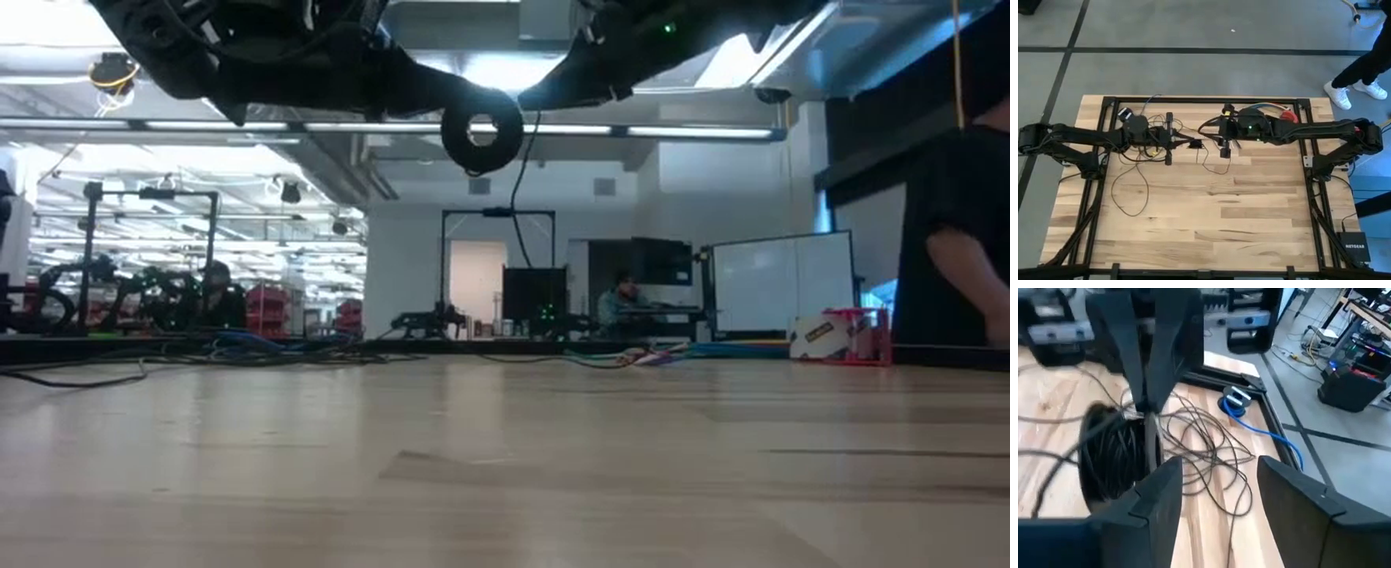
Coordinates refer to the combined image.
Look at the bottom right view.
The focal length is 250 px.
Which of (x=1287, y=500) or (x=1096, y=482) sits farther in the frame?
(x=1096, y=482)

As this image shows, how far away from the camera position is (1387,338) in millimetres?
2800

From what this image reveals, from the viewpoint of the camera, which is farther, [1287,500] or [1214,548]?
[1214,548]

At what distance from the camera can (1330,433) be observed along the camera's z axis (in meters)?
2.256

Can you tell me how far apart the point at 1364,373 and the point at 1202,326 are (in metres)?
2.877

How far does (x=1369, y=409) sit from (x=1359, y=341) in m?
0.799

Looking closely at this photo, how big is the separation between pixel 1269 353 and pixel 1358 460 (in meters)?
1.613

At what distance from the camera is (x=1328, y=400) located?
8.629 feet

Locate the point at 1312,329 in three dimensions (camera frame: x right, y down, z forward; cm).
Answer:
(161.6, -148.1, 376.2)

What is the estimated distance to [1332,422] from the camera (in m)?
2.404

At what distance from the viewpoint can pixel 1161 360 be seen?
0.136 meters

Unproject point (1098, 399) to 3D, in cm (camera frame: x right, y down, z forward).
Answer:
(-19.3, -5.2, 44.8)

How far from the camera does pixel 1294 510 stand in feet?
0.246

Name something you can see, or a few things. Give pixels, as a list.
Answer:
- cords (1114, 458)

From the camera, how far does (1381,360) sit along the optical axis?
2.730 metres

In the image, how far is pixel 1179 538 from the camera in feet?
1.071

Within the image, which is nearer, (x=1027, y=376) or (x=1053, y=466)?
(x=1053, y=466)

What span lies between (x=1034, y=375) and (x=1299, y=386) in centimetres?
265.0
